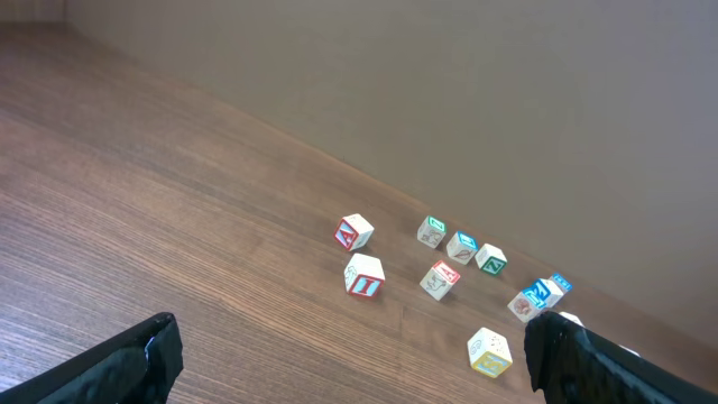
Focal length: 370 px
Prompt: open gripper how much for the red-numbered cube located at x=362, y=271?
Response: about 4.0 centimetres

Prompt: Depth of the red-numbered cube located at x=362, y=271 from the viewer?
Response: about 35.5 centimetres

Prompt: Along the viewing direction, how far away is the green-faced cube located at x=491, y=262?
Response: about 52.7 centimetres

